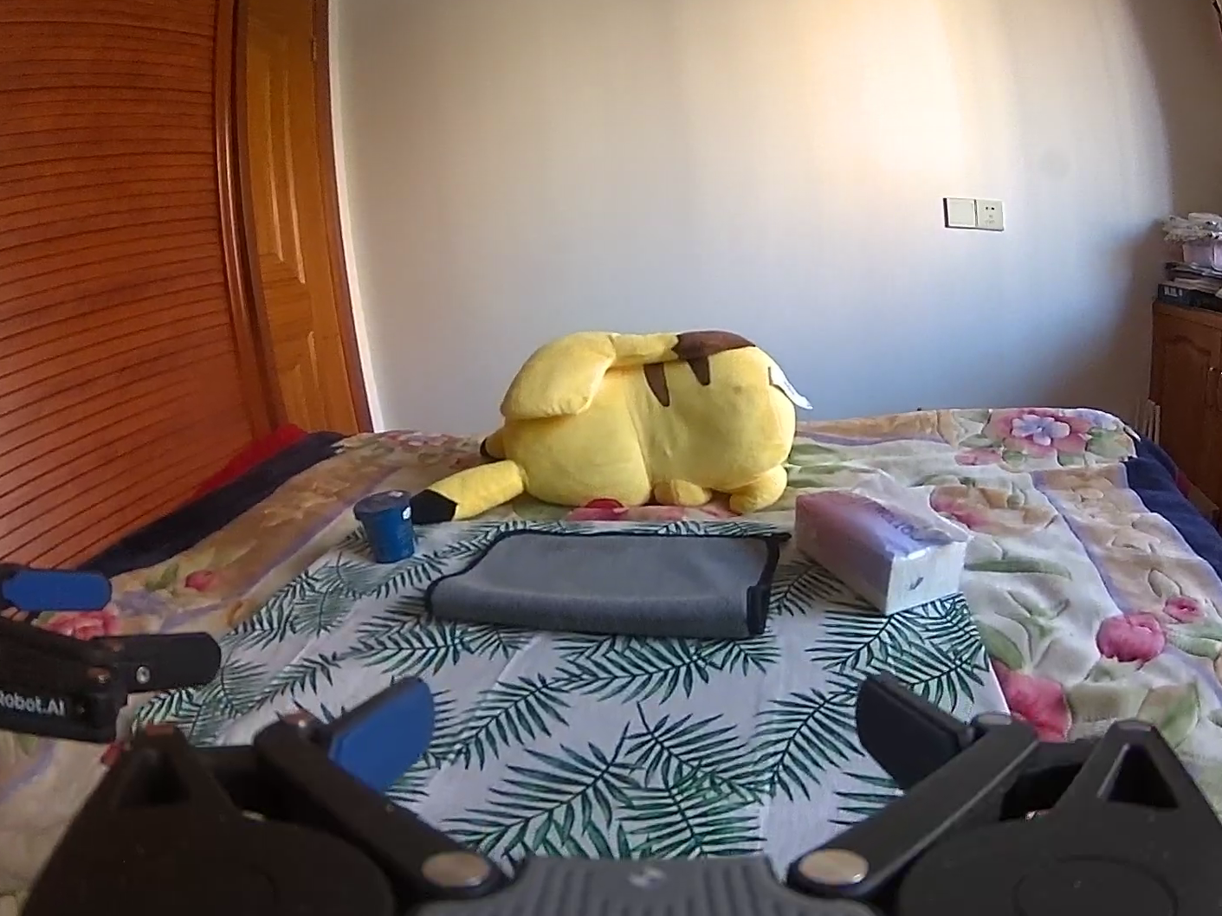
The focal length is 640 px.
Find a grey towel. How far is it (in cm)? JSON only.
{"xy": [546, 582], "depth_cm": 58.5}
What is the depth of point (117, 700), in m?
0.136
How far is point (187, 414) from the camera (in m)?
0.834
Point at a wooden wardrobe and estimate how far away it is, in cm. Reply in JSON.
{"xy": [108, 367], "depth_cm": 66.3}
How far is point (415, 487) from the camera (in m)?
0.933
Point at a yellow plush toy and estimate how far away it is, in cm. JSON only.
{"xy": [628, 417], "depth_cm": 79.9}
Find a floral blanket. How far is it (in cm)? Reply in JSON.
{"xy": [1089, 617], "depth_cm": 48.5}
